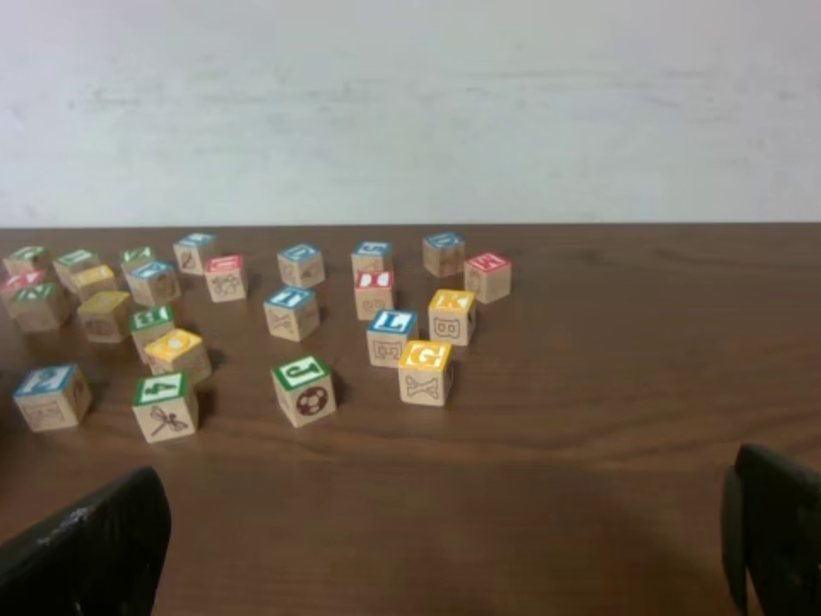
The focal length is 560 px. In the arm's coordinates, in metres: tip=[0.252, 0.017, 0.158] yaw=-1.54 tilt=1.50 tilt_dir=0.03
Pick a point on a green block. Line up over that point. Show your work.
Green block: at (308, 368)
Going straight down, the gripper lands: below the picture
Gap right in the picture: about -0.086 m
Gap up in the picture: about 0.223 m
Picture right, in the arm's axes = (cos(yaw), sin(yaw)) = (cos(-1.54), sin(-1.54)) = (0.031, -1.000)
Picture up, in the arm's axes = (-sin(yaw), cos(yaw)) = (1.000, 0.031)
Move = gap right * picture right + gap up * picture up = -0.086 * (0.031, -1.000) + 0.223 * (1.000, 0.031) = (0.220, 0.093) m
Target = tip + move = (0.252, 0.017) + (0.220, 0.093) = (0.472, 0.110) m
Distance to move = sqrt(0.220^2 + 0.093^2) = 0.239 m
Lined up before the move (within 0.02 m)? 0.239 >= 0.02, so no
